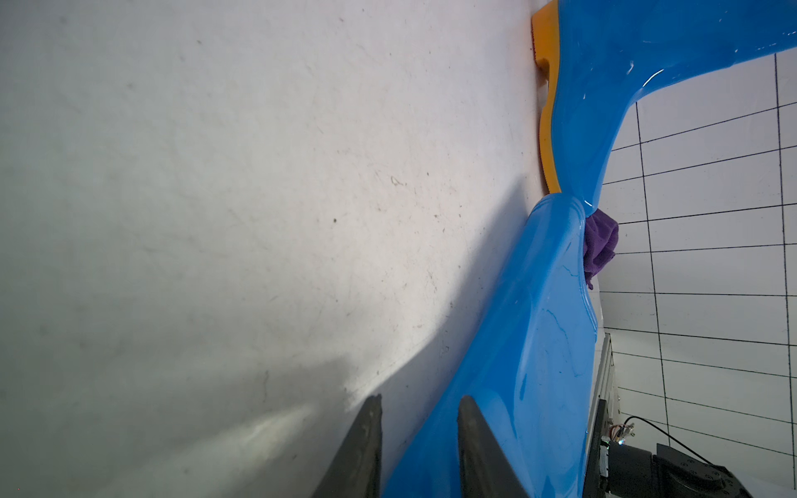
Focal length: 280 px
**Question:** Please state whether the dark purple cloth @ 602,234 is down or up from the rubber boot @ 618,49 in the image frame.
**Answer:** Down

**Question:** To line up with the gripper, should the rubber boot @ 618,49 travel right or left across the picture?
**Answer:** Left

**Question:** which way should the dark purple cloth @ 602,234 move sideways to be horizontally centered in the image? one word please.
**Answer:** Left

